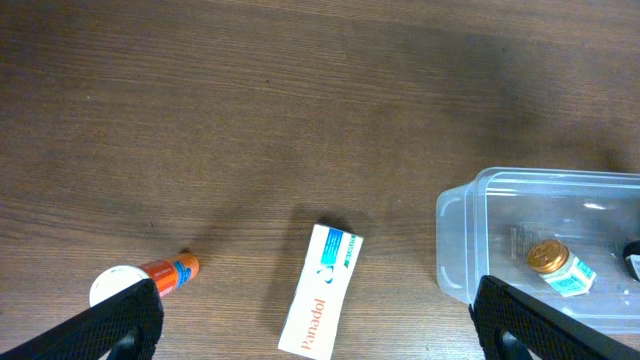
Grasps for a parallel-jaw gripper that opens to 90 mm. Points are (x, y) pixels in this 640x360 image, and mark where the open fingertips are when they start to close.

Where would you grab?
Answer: [[525, 292], [569, 242]]

